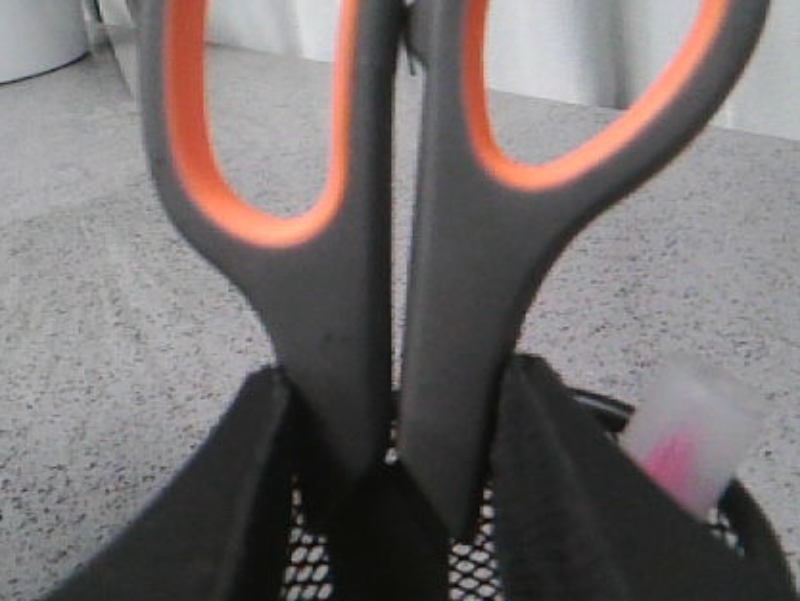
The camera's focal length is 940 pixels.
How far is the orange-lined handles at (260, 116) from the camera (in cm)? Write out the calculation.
Actual span ≈ 2.6 cm
Opposite edges: (143, 107), (390, 127)
Span in pixels = sqrt((390 - 143)^2 + (127 - 107)^2) = 248 px
Distance = focal length * actual span / span in pixels = 940 * 2.6 / 248 = 9.9 cm
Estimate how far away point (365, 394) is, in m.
0.101
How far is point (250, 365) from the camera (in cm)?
36.4
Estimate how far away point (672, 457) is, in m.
0.125
